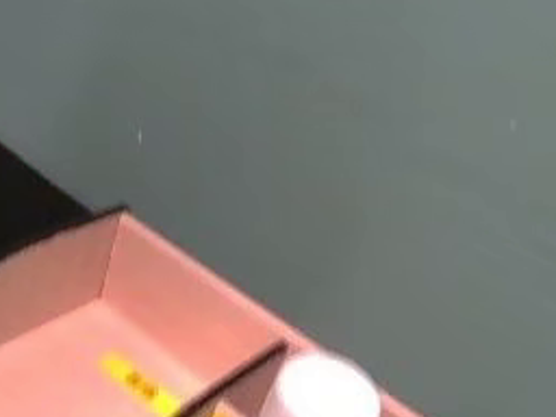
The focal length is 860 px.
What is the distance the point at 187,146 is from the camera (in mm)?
606

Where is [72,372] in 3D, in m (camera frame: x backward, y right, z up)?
(-0.389, -0.096, -0.077)

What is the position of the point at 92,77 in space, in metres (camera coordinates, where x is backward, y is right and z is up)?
(-0.644, -0.139, 0.097)

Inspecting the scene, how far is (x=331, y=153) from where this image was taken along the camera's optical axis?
54.1 centimetres

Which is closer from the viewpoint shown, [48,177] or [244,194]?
[244,194]

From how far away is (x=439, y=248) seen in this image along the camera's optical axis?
0.514 m

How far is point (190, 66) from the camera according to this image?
1.929 feet

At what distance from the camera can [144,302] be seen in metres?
0.423

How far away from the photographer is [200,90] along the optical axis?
0.588 metres

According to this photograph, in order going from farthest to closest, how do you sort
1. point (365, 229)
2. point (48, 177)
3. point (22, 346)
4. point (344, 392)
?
point (48, 177) > point (365, 229) > point (22, 346) > point (344, 392)

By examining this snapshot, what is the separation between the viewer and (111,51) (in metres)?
0.626

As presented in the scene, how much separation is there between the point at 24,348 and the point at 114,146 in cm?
28.0

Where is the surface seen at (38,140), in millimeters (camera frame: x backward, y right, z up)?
(-699, -198, 56)

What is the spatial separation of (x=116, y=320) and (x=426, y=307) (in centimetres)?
19.6

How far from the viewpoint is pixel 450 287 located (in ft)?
1.691

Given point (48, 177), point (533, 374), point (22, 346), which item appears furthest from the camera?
point (48, 177)

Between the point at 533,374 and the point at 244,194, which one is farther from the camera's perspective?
the point at 244,194

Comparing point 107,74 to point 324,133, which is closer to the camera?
point 324,133

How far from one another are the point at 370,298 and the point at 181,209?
6.28 inches

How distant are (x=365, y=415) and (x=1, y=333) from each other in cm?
19.7

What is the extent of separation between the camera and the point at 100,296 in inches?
17.34

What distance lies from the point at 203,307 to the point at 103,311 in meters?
0.064

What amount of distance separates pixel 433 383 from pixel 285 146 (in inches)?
6.90
